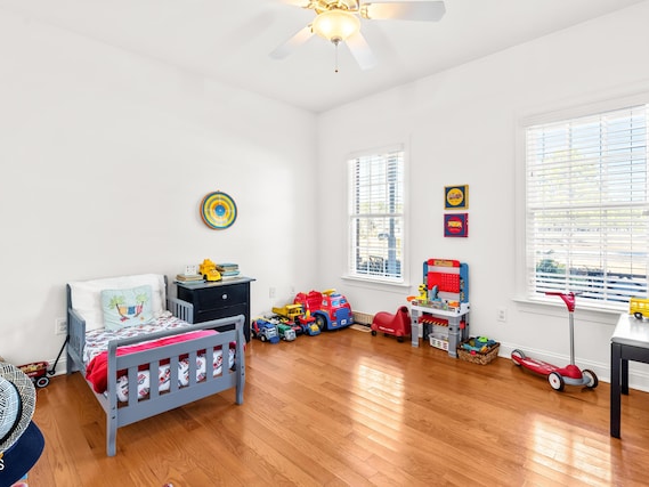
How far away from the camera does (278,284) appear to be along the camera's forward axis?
15.6 ft

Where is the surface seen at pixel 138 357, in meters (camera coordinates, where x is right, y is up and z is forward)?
(-1.08, -0.66, 2.11)

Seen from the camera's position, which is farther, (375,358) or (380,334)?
(380,334)

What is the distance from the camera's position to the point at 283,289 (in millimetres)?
4794

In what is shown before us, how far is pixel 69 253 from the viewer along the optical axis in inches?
124

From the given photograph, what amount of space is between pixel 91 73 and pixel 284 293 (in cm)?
309

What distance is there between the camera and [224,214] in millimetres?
4158

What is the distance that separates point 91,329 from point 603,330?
164 inches

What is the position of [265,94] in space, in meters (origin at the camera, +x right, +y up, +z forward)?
(-0.73, 1.84, 4.44)

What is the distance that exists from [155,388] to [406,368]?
204cm

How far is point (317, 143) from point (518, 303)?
3.35 metres

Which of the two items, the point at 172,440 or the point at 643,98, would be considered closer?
the point at 172,440

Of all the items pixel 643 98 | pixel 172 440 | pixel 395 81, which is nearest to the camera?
pixel 172 440

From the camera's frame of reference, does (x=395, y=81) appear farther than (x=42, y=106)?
Yes

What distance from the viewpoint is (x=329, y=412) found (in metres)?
2.46

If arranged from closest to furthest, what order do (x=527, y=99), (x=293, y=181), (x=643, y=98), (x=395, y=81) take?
(x=643, y=98)
(x=527, y=99)
(x=395, y=81)
(x=293, y=181)

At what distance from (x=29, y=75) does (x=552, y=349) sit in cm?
495

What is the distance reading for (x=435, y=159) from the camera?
391cm

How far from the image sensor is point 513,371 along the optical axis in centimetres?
312

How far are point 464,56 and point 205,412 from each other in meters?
3.81

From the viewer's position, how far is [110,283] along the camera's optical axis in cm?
320

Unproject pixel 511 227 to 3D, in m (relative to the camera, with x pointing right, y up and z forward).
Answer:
(1.77, 0.15, 3.36)

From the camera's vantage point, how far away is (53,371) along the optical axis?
305 cm
